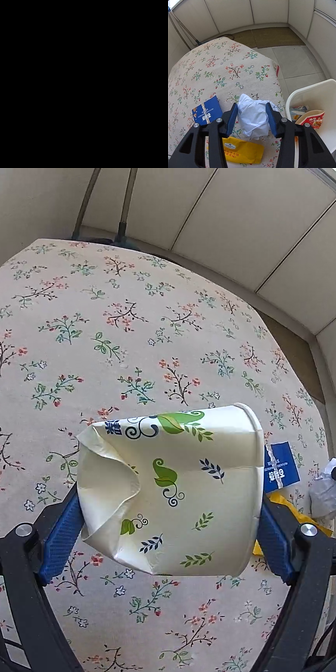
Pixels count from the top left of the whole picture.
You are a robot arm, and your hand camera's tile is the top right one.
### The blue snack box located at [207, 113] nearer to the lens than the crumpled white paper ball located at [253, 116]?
no

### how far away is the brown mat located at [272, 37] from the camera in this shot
approx. 66.4 centimetres

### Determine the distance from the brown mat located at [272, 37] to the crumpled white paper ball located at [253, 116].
approx. 77.5 centimetres

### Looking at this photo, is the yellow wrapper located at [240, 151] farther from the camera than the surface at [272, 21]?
no

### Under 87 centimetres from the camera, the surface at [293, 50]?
yes

